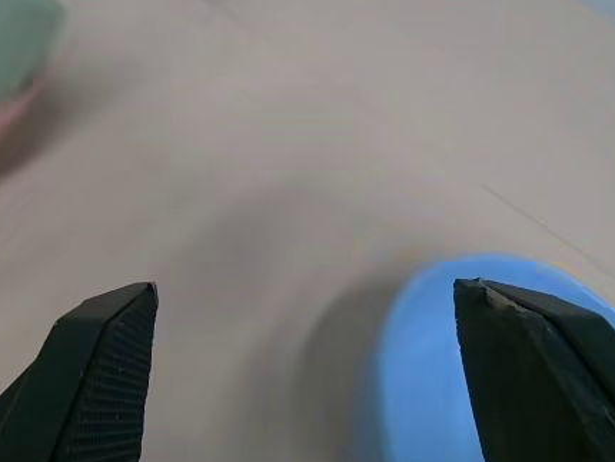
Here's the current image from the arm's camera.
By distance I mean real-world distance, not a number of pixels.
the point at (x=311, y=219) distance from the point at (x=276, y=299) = 50 millimeters
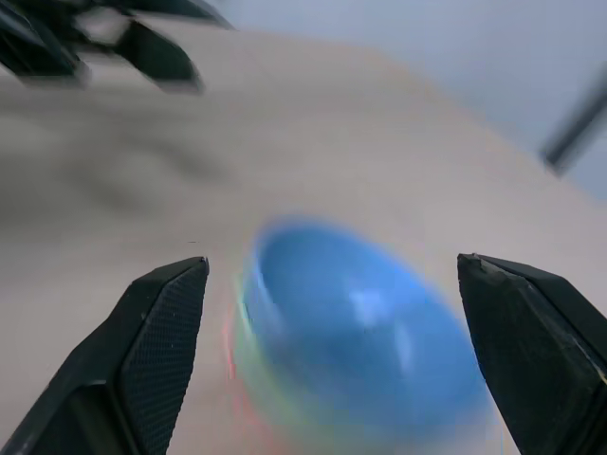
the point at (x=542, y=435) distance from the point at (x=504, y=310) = 23 millimeters
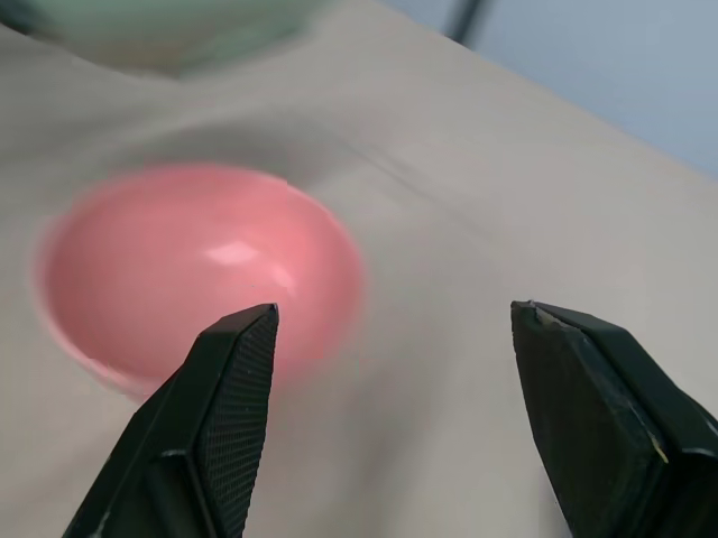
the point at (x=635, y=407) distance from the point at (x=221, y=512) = 62 millimeters
